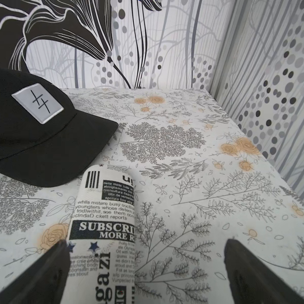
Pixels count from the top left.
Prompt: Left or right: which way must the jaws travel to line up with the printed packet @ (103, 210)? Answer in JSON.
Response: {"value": "left"}

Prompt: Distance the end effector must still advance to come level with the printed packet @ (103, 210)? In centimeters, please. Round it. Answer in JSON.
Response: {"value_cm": 6}

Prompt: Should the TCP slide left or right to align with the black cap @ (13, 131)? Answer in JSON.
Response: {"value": "left"}

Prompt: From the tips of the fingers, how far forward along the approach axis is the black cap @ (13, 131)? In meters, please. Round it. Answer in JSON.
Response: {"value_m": 0.14}

